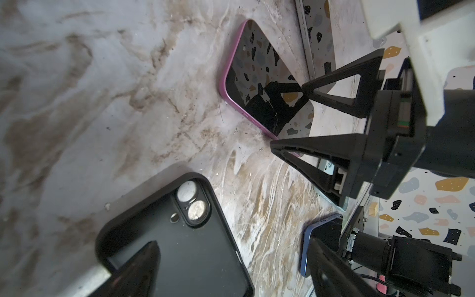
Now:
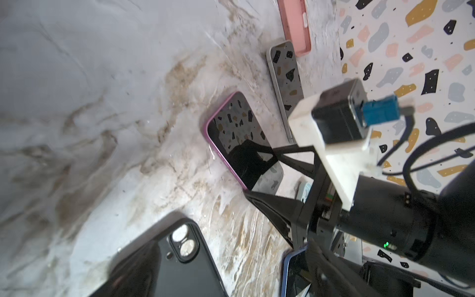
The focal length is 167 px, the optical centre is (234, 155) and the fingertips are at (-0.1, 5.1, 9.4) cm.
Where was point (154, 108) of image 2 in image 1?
[144, 16]
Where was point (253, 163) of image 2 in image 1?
[275, 110]
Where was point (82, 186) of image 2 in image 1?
[44, 112]
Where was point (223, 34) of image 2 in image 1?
out of view
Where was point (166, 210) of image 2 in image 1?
[168, 161]
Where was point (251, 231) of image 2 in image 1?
[271, 197]
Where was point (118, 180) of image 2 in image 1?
[99, 112]
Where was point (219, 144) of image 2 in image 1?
[233, 85]
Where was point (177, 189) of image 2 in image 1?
[181, 136]
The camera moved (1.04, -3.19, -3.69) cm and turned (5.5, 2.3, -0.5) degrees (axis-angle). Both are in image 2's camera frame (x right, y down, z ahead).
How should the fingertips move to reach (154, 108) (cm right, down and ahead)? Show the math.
Same point in image 1: (144, 16)
Lens distortion: small
With the camera's turn undone = (144, 16) rotated by (-5.5, -2.3, 0.5) degrees = (143, 38)
Disparity in y = 38 − 108 = -70 px
Pixels from centre = 38 − 155 = -117 px
Depth = (focal length × move down − pixels from centre × move ahead) / disparity = (167 × (-3.19) − (-117) × (-3.69)) / (-70) = (-532.73 − 431.73) / (-70) = -964.46 / (-70) = 13.8 cm
Right of the camera ≈ -6.6 cm
Down from the camera ≈ -3.6 cm
From the fingertips = (right, down, depth) − fingertips = (-6.6, -3.6, 13.8) − (-0.1, 5.1, 9.4) = (-6.5, -8.7, 4.4) cm
Between the fingers? no
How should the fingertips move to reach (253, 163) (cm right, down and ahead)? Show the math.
Same point in image 1: (275, 110)
Lens distortion: small, but non-square pixels can throw off triangulation
Estimated depth ≈ 21.6 cm
Right of the camera = (x − centre x) × depth / focal length = (253 − 234) × 21.6 / 167 = 2.5 cm
Down from the camera = (y − centre y) × depth / focal length = (163 − 155) × 21.6 / 167 = 1.0 cm
From the fingertips = (right, down, depth) − fingertips = (2.5, 1.0, 21.6) − (-0.1, 5.1, 9.4) = (2.6, -4.1, 12.2) cm
Between the fingers? no
